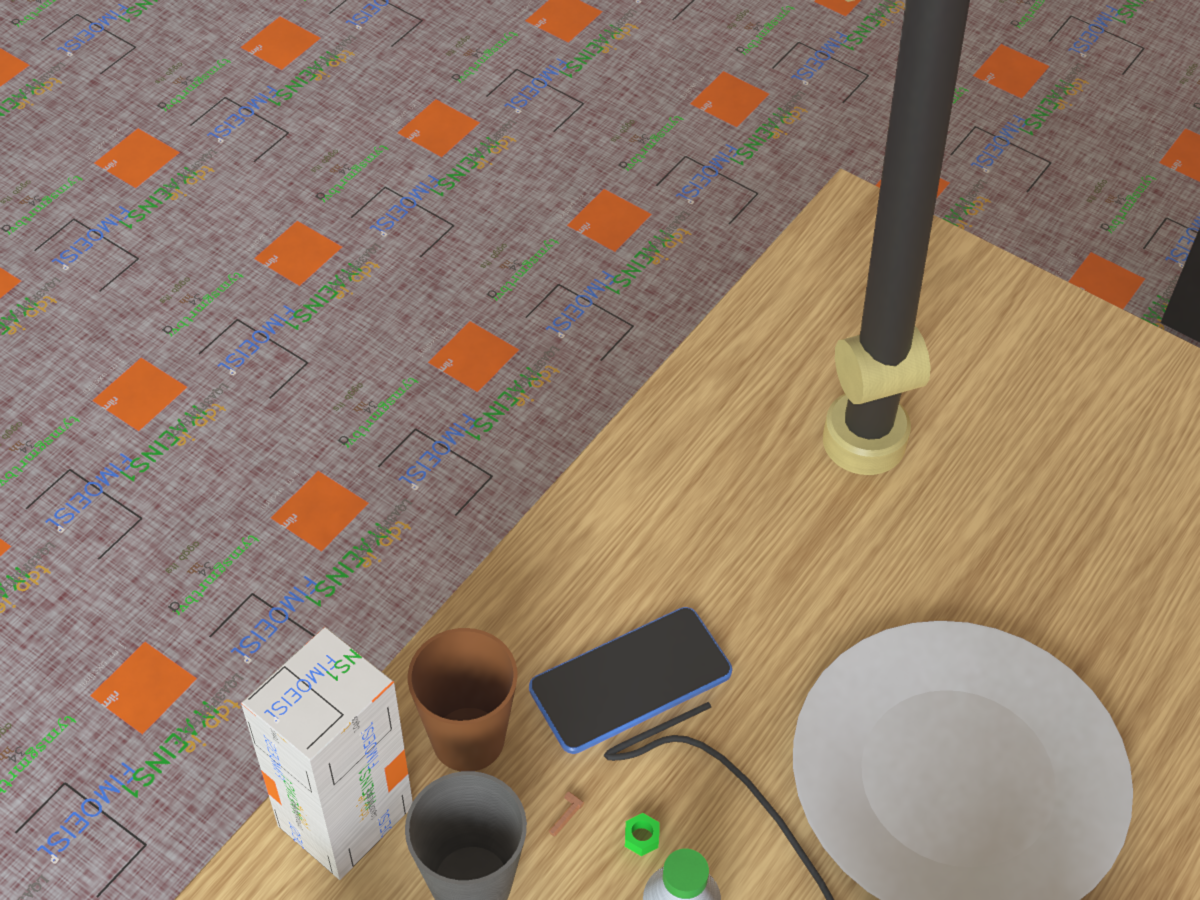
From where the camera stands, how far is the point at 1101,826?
136.8 cm

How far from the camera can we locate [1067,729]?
1.42 metres

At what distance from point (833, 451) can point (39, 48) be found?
1.85 metres

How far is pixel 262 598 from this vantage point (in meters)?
2.30

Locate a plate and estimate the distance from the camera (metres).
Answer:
[961, 768], 1.407 metres

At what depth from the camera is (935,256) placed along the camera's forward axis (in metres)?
1.73

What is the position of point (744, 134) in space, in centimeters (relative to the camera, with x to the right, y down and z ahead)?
(22.6, -49.3, 281.6)

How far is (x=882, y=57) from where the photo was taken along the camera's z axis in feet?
9.60

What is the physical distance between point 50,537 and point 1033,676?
1.40m

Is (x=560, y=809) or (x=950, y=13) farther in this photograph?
(x=560, y=809)

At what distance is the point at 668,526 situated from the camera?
5.058 feet

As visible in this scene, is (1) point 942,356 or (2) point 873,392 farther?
(1) point 942,356

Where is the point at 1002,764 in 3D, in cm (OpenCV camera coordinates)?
(31.5, 24.6, 141.0)

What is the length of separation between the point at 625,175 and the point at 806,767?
152.7 cm

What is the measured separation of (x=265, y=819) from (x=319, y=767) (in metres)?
0.20

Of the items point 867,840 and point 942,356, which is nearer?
point 867,840

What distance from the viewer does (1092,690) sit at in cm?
145.4

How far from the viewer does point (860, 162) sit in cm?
278.4
